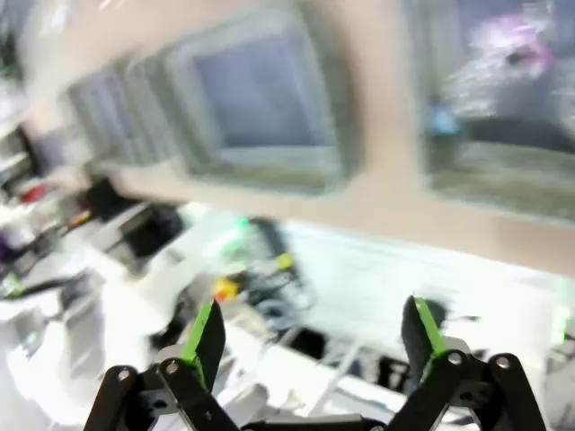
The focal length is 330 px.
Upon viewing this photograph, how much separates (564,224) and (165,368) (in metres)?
0.301

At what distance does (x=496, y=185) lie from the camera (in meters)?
0.269

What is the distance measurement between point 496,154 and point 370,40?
0.174m

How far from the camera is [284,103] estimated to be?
40.7 centimetres

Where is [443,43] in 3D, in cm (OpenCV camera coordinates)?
(14.9, -16.9, 24.8)

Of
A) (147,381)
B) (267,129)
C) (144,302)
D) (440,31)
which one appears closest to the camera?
(147,381)

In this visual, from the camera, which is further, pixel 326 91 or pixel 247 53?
pixel 247 53

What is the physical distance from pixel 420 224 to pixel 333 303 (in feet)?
1.677

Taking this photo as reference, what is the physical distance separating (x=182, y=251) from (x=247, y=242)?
182 millimetres

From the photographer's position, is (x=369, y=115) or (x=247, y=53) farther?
(x=247, y=53)

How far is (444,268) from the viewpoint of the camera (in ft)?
1.910

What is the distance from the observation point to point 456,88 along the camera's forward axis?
26.9cm

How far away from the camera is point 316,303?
36.19 inches

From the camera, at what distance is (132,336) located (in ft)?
2.374

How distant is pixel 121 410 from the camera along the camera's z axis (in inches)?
3.08

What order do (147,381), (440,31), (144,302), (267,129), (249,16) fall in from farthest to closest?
(144,302), (267,129), (249,16), (440,31), (147,381)

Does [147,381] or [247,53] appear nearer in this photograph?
[147,381]

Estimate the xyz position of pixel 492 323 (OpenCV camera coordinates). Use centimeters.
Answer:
(35.2, 16.6, 45.9)

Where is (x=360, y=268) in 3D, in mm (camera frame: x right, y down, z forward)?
(172, 97, 719)

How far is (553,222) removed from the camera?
0.211m

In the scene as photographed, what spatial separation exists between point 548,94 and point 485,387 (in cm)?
28.1

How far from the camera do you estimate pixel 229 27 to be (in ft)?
1.206

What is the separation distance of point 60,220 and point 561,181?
230.1 cm
